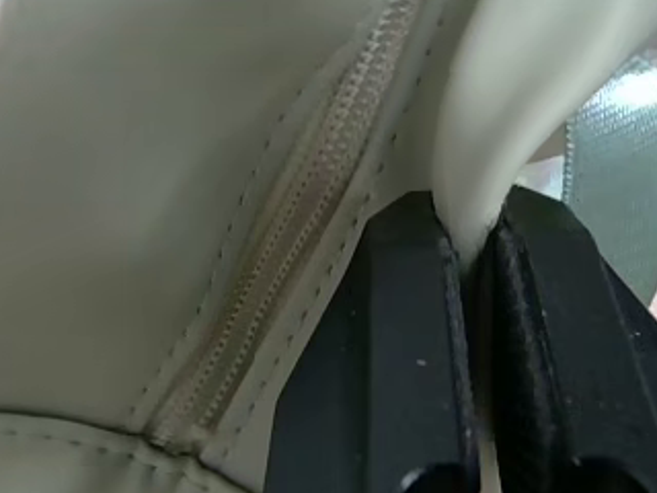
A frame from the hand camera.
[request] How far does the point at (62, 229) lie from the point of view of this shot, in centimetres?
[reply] 9.7
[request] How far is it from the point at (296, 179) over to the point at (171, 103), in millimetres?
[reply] 17
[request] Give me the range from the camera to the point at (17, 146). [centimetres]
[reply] 9.3
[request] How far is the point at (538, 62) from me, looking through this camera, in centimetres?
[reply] 8.8
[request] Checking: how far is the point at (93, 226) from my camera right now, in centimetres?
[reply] 9.7
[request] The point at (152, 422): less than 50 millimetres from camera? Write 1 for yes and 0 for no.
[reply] 0
